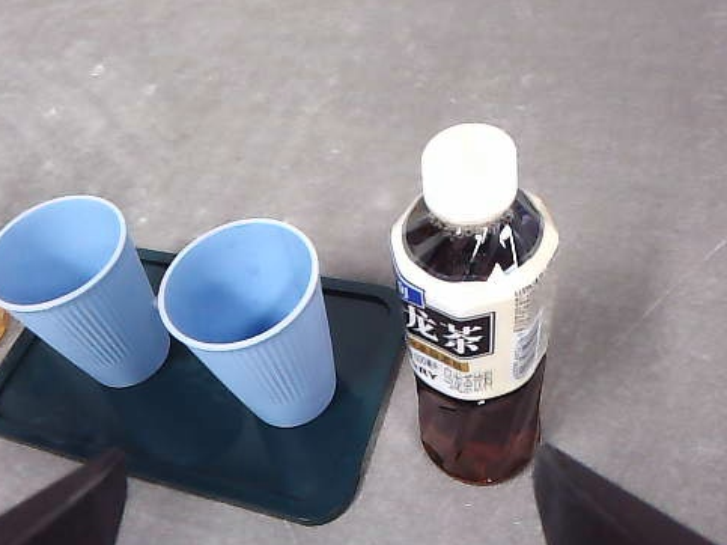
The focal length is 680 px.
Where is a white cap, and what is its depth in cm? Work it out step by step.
Position in the image: (470, 161)
Endpoints: (469, 124), (469, 225)
Size in pixels = 225 − 124 = 101 px
Real size ≈ 3.4 cm
Depth = focal length × real size / size in pixels = 680 × 3.4 / 101 = 22.9 cm
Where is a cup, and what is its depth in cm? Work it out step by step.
Position in the image: (62, 267)
Endpoints: (12, 222), (169, 343)
Size in pixels = √((169 − 12)² + (343 − 222)²) = 198 px
Real size ≈ 11.9 cm
Depth = focal length × real size / size in pixels = 680 × 11.9 / 198 = 40.9 cm
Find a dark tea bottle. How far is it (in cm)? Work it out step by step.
Position in the image: (476, 241)
Endpoints: (406, 314), (553, 291)
Size in pixels = √((553 − 406)² + (314 − 291)²) = 149 px
Real size ≈ 5.5 cm
Depth = focal length × real size / size in pixels = 680 × 5.5 / 149 = 25.1 cm
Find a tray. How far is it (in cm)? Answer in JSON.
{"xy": [188, 437], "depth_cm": 41.4}
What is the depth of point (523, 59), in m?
0.565
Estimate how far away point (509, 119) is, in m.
0.526
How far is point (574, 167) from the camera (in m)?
0.484
